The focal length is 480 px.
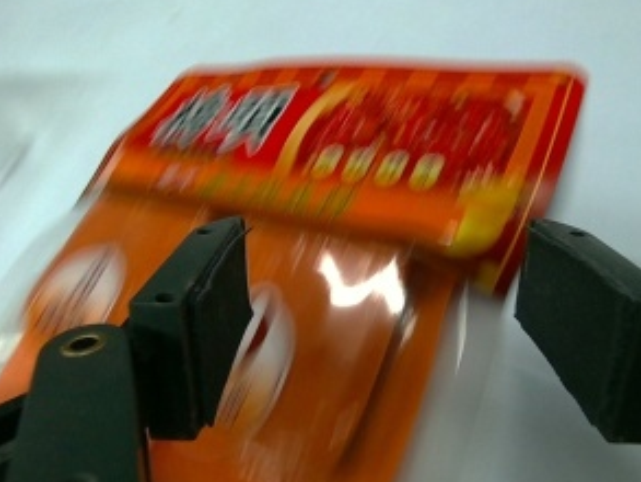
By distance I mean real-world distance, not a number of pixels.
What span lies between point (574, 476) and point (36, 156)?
27.8cm

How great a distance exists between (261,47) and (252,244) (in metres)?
0.127

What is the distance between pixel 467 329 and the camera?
0.403 ft

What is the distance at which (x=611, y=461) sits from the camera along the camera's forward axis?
0.098 metres

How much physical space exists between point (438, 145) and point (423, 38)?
0.233ft

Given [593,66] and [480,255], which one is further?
[593,66]

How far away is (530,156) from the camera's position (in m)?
0.130

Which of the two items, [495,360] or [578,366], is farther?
[495,360]

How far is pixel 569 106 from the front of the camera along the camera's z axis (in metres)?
0.139

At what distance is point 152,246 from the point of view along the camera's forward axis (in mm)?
162

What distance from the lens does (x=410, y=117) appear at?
0.152m

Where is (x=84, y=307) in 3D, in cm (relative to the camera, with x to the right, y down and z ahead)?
(-7.6, 2.1, 15.7)

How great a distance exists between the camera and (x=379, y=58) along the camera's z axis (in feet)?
0.629

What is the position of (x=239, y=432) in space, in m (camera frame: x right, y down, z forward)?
(-0.020, 0.047, 0.117)

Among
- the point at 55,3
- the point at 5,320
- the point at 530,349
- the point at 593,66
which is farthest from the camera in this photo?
the point at 55,3

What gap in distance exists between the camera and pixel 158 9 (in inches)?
11.68

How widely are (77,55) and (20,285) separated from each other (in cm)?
17.2

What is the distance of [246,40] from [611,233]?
7.52 inches

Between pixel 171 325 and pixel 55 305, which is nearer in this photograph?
pixel 171 325

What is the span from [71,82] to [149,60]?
61mm

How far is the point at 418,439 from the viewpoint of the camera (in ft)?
0.376

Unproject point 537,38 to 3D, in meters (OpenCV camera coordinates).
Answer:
(0.077, -0.072, 0.165)

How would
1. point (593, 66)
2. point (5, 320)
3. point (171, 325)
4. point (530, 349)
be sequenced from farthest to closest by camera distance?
point (5, 320), point (593, 66), point (530, 349), point (171, 325)
